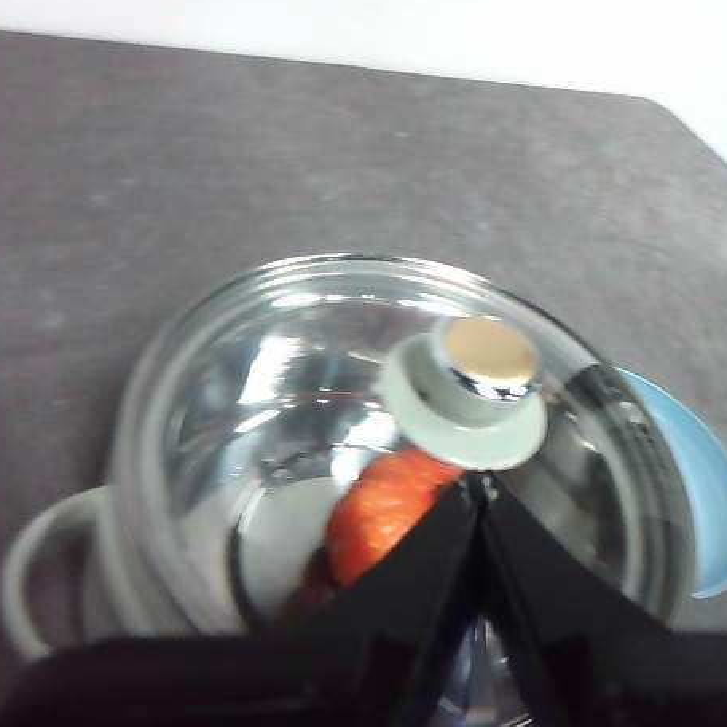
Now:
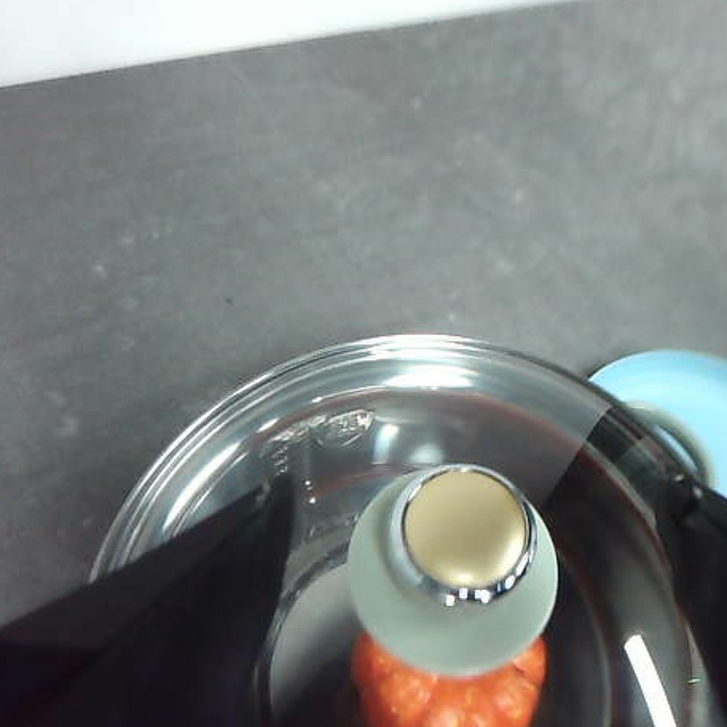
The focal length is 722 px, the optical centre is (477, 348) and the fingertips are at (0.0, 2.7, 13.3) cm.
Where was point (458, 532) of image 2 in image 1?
[482, 352]
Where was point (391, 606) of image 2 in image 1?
[418, 413]
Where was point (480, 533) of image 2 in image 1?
[498, 356]
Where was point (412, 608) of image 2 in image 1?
[433, 415]
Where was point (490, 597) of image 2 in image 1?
[498, 397]
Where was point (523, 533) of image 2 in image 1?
[530, 365]
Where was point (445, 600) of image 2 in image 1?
[466, 388]
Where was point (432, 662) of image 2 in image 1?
[444, 450]
